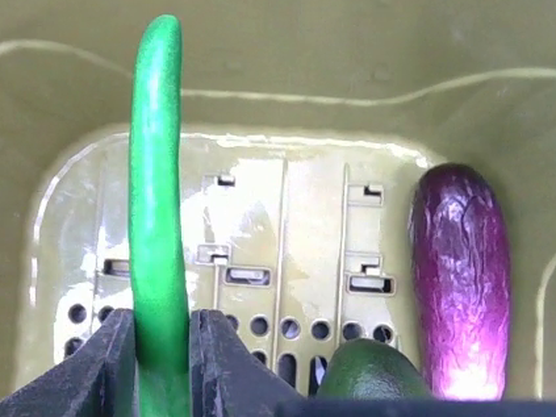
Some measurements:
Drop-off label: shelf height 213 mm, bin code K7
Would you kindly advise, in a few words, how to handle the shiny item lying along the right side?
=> Grip gently around its middle
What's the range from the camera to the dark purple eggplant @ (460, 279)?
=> 26.7 cm
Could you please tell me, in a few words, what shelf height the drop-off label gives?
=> 213 mm
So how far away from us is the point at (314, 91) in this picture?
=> 26.0 cm
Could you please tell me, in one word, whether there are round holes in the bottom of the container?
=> Yes
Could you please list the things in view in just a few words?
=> Long green object, purple eggplant, rounded dark green object, container, gripper fingers
